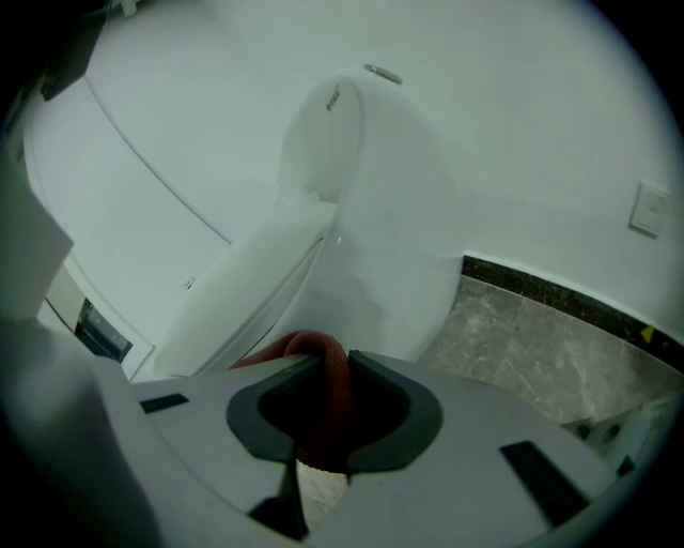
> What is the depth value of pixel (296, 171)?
~13.0 in
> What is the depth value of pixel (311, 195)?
~13.2 in
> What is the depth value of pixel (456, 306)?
~18.1 in
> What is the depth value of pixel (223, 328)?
~4.6 in
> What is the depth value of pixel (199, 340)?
~4.6 in
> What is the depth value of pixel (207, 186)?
~24.0 in
